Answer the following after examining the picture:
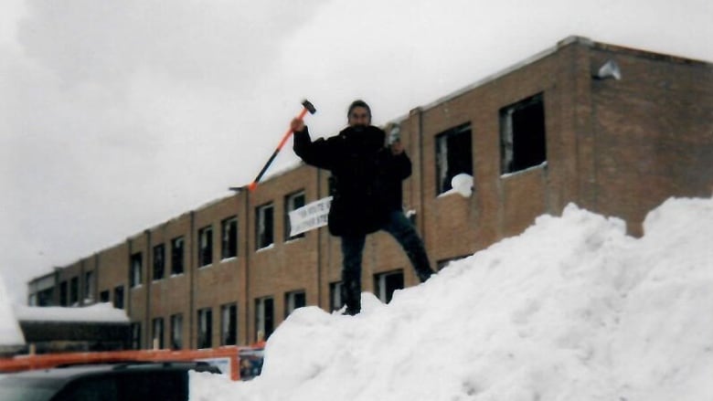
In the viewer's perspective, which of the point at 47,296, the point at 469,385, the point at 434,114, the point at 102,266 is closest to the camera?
the point at 469,385

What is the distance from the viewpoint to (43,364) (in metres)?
14.7

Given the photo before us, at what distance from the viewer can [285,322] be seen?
282 inches

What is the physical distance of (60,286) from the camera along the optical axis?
54938mm

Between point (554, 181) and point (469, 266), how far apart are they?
11879 millimetres

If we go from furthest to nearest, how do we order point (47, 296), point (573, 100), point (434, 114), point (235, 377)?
point (47, 296)
point (434, 114)
point (573, 100)
point (235, 377)

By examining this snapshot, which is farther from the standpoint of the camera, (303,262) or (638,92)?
(303,262)

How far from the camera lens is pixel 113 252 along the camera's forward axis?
45500 millimetres

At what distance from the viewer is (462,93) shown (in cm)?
2125

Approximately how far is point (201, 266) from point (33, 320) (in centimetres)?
857

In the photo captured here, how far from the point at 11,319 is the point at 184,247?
7.32 m

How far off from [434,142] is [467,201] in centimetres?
203

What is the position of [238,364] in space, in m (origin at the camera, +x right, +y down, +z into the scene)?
(-1.78, 2.46, 13.72)

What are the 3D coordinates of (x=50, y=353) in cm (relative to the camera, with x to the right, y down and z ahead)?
(-1256, 627, 3744)

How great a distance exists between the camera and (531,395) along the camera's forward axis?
16.3 feet

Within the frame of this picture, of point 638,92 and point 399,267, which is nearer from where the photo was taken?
point 638,92

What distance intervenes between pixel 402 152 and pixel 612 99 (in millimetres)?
12367

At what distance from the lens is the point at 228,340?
33.1 m

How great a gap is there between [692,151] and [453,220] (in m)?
5.46

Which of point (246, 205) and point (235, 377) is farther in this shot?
point (246, 205)

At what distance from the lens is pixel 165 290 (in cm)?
3884

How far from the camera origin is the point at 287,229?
96.2 feet

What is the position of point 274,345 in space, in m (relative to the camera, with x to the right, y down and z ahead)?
(-0.62, 1.10, 6.88)
